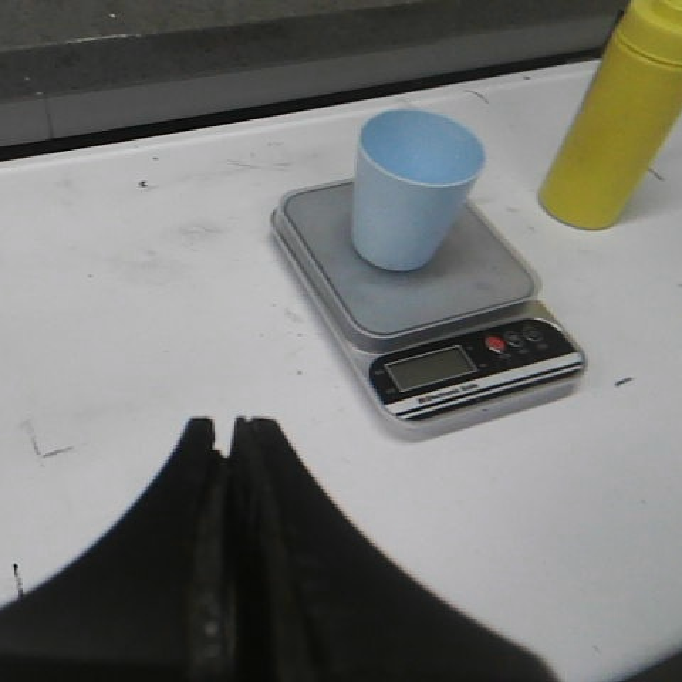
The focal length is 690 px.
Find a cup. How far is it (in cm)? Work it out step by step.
Pixel: (419, 162)
Opposite edges: (367, 261), (438, 113)
Apparent span = √((438 - 367)² + (261 - 113)²) = 164 px
Actual span ≈ 10.1 cm
Distance = focal length · actual span / apparent span = 690 · 10.1 / 164 = 42.5 cm
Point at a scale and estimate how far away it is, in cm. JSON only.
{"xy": [452, 341], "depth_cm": 44.5}
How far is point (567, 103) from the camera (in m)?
0.690
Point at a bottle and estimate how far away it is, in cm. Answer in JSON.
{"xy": [638, 93], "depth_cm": 47.6}
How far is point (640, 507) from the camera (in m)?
0.400
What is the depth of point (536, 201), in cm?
58.4
